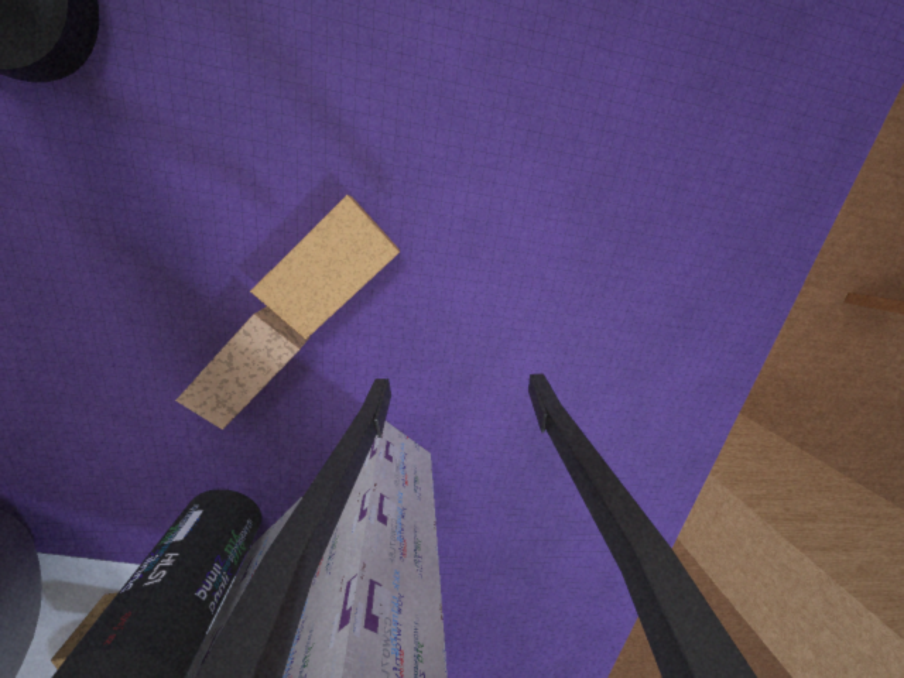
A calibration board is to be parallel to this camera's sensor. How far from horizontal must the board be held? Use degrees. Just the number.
21

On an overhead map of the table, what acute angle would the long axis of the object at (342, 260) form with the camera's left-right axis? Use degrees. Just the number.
41

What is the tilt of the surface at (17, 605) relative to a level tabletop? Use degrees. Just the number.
66

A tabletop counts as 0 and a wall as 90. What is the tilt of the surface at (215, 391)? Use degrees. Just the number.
0

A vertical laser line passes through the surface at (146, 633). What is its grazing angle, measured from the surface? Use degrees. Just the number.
0

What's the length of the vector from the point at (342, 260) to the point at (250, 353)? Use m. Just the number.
0.090

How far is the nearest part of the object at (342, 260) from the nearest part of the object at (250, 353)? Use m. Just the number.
0.004

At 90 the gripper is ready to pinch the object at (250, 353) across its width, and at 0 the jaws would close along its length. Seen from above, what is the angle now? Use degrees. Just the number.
41

